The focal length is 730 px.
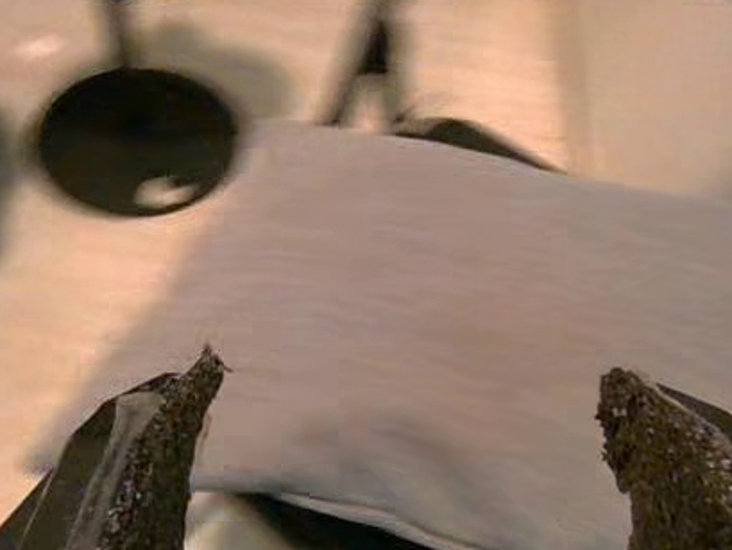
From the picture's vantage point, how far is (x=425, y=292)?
34.9 centimetres

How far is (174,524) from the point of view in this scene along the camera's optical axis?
9.6cm

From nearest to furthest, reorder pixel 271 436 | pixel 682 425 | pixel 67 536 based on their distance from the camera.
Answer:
pixel 67 536
pixel 682 425
pixel 271 436

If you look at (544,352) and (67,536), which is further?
(544,352)

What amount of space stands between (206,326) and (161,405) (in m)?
0.267

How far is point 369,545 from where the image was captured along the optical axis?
379 mm

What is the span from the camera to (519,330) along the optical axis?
1.115 ft

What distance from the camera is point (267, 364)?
335 mm

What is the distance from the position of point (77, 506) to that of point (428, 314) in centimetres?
27.5

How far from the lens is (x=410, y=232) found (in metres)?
0.374

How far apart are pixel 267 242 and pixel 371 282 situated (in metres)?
0.063

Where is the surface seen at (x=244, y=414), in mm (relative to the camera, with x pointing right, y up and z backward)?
(-55, -64, -328)

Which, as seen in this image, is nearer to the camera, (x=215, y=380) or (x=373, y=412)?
(x=215, y=380)

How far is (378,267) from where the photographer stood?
35.9 centimetres

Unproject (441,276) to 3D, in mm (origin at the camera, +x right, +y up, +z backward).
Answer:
(36, -1, -355)

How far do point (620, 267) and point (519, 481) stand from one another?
0.120 metres

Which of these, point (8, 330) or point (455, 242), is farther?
point (8, 330)

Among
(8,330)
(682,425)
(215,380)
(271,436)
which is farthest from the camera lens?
(8,330)

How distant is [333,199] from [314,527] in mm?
176

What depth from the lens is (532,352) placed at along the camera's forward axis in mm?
335

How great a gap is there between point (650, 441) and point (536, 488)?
0.233 m

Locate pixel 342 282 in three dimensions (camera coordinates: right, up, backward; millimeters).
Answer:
(-11, -4, -356)

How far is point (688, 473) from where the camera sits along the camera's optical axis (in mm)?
90
